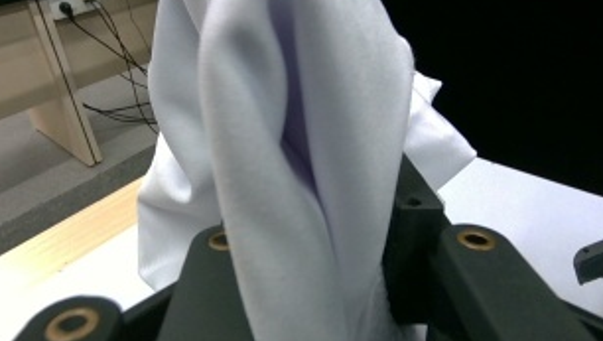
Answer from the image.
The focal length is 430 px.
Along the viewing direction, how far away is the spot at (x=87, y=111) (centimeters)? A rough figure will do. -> 221 cm
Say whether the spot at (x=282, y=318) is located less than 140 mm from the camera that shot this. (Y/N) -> Y
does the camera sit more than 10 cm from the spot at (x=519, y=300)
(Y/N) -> N
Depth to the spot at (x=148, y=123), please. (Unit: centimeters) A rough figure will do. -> 211 cm
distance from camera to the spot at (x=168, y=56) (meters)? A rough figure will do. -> 0.10 m
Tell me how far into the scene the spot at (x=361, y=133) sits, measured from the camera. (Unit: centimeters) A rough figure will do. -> 6 cm
